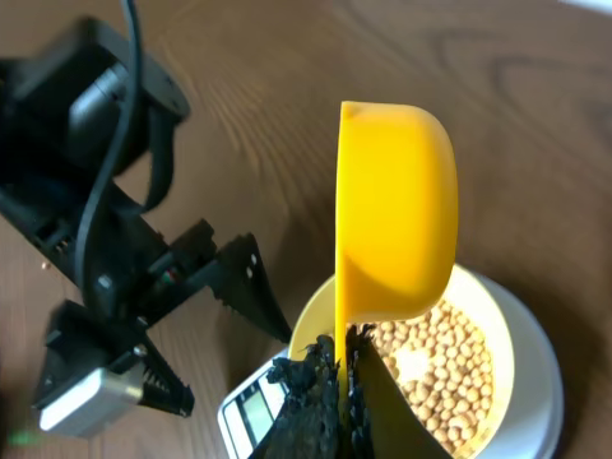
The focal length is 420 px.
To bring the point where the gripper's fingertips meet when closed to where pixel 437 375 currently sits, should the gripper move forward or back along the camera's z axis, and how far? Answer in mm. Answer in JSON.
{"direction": "forward", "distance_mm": 133}

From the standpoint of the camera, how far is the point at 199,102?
58.6cm

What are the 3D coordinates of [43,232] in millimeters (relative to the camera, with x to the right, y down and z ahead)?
(-147, 2, 240)

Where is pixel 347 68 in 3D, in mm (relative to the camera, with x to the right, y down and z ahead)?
(49, -189, 482)

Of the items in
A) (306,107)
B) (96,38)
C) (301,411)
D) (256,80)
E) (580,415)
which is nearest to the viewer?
(301,411)

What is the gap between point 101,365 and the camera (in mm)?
192

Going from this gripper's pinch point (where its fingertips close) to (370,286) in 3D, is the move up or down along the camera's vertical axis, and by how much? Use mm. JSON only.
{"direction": "up", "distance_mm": 22}

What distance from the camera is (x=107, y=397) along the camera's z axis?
0.627ft

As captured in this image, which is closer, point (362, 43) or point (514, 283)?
point (514, 283)

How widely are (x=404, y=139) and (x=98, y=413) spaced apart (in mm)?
189

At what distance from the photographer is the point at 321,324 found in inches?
9.83

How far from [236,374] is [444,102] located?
311 mm

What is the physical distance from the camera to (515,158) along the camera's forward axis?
328 millimetres

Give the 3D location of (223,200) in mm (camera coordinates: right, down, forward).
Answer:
(-89, -31, 456)

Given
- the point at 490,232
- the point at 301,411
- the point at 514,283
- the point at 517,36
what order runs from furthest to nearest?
the point at 517,36 > the point at 490,232 > the point at 514,283 > the point at 301,411

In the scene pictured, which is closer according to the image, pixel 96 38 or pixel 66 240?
pixel 96 38

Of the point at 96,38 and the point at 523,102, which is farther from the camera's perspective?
the point at 523,102

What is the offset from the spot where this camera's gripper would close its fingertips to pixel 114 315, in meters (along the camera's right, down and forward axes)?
(-0.099, 0.008, 0.113)

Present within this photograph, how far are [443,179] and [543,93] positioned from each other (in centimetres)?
32.5

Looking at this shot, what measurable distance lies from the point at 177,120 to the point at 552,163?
0.28 m

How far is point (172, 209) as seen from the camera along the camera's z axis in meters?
0.49

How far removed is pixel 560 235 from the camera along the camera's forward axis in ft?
0.93

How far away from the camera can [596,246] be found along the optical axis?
268 millimetres

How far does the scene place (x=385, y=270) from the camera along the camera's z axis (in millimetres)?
92

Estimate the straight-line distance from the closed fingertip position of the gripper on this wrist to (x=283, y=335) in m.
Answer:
0.19

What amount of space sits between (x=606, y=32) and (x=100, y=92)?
1.344 feet
